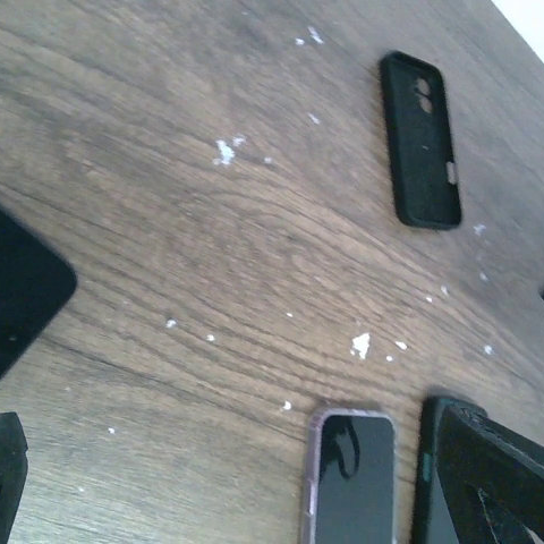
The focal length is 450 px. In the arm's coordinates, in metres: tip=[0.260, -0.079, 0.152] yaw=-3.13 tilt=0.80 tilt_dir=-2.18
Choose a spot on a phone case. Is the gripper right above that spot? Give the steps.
Phone case: pixel (423, 169)
Going straight down, the gripper lands at: (80, 395)
Gap right in the picture: about 0.273 m
Gap up in the picture: about 0.175 m
Picture right, in the arm's axes = (cos(yaw), sin(yaw)) = (cos(-3.13), sin(-3.13)) = (-1.000, -0.012)
Picture up, in the arm's axes = (-sin(yaw), cos(yaw)) = (0.012, -1.000)
Move = gap right * picture right + gap up * picture up = 0.273 * (-1.000, -0.012) + 0.175 * (0.012, -1.000) = (-0.271, -0.178) m
New position = tip + move = (0.260, -0.079) + (-0.271, -0.178) = (-0.011, -0.257) m
Length of the move = sqrt((-0.271)^2 + (-0.178)^2) = 0.324 m
Lined up (within 0.02 m)? 0.324 >= 0.02, so no
